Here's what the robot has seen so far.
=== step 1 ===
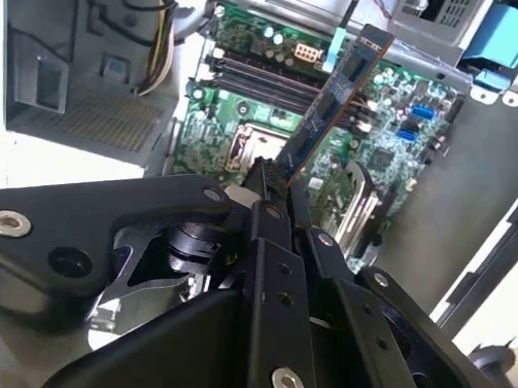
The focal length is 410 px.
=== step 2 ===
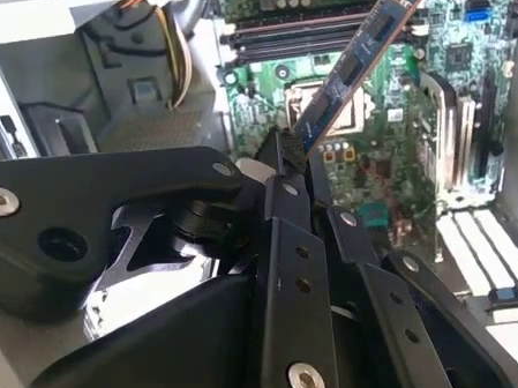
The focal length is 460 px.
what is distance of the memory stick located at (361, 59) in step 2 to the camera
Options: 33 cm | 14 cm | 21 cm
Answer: 14 cm
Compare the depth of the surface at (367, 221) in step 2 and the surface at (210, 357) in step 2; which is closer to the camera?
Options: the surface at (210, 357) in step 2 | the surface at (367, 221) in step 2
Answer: the surface at (210, 357) in step 2
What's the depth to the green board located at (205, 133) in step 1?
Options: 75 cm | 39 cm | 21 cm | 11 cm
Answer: 39 cm
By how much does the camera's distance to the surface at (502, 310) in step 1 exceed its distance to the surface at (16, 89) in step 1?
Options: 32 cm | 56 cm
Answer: 32 cm
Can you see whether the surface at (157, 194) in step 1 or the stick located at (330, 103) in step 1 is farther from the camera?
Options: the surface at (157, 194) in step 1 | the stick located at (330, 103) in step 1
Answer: the stick located at (330, 103) in step 1
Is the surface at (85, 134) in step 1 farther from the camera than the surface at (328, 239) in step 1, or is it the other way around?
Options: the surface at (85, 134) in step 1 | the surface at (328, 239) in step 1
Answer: the surface at (85, 134) in step 1
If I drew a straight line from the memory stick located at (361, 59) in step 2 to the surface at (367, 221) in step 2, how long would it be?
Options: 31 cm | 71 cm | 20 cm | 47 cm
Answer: 31 cm
